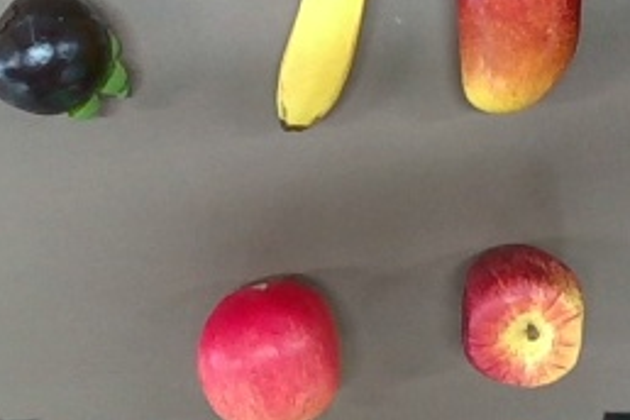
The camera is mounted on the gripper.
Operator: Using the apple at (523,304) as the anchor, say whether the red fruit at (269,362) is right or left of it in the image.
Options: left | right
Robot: left
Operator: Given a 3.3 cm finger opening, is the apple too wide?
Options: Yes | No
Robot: Yes
